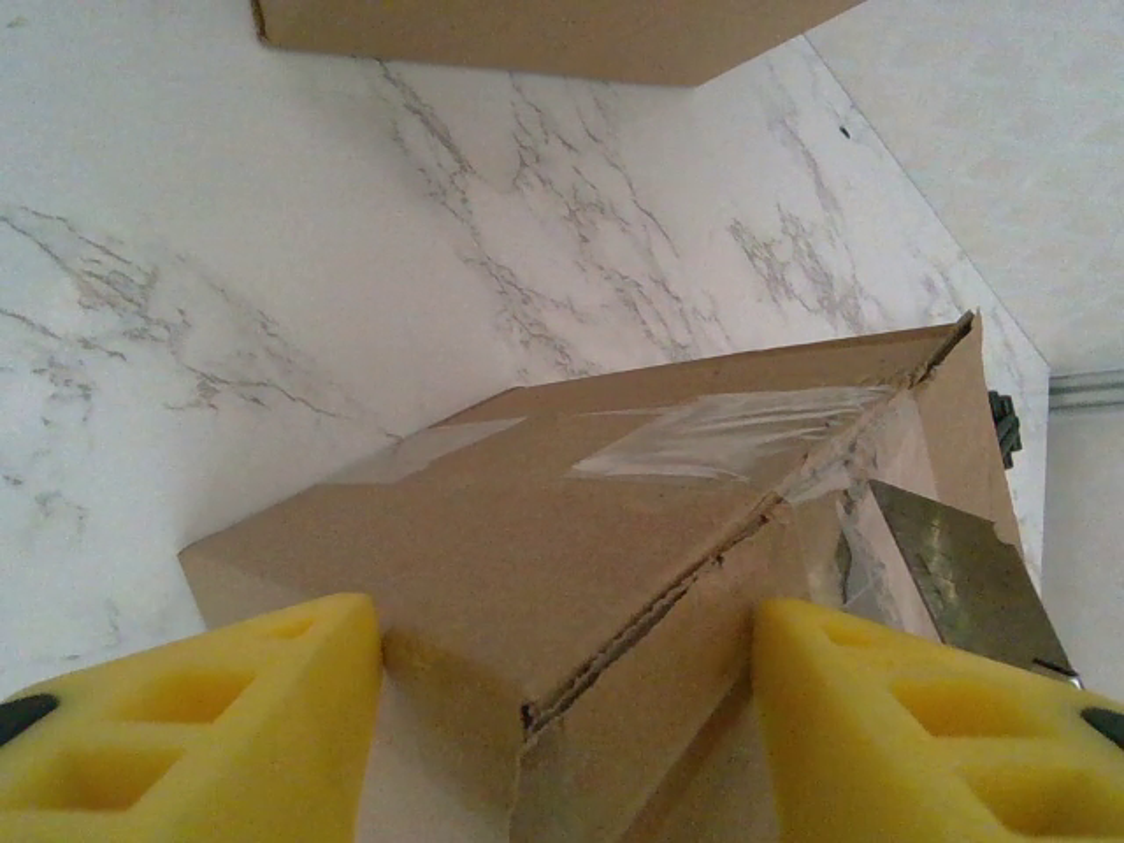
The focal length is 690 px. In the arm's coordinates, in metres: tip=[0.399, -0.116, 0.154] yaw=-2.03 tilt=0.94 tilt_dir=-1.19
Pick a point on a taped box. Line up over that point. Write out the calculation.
Taped box: pixel (568, 552)
Spot straight below the gripper: (566, 632)
Offset right in the image ≈ 0.001 m
Offset up in the image ≈ 0.011 m
Image right, in the arm's axes = (cos(yaw), sin(yaw)) = (cos(-2.03), sin(-2.03)) = (-0.443, -0.896)
Image up, in the arm's axes = (-sin(yaw), cos(yaw)) = (0.896, -0.443)
Move = offset right * image right + offset up * image up = 0.001 * (-0.443, -0.896) + 0.011 * (0.896, -0.443) = (0.009, -0.006) m
New position = tip + move = (0.399, -0.116) + (0.009, -0.006) = (0.408, -0.122) m
Distance to move = sqrt(0.009^2 + (-0.006)^2) = 0.011 m
Lined up already (within 0.02 m)? 0.011 < 0.02, so yes
